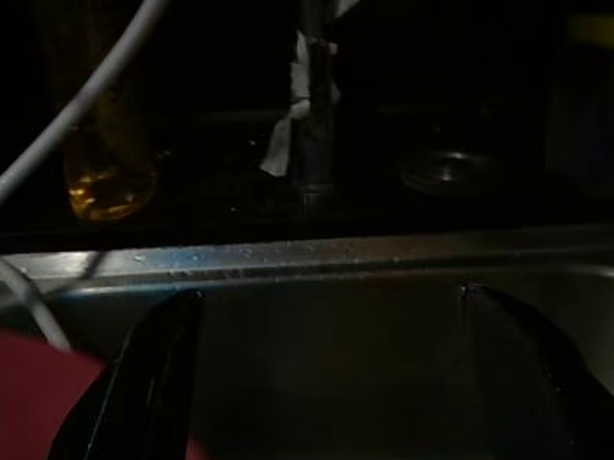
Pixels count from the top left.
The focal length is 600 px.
Of the spot at (529,431) and the spot at (192,246), the one nearer the lens is the spot at (529,431).
The actual distance between the spot at (40,236) and the spot at (283,126) is close to 7.4 inches.
From the camera's viewpoint, the closer of the spot at (479,339) and the spot at (172,260) is the spot at (479,339).
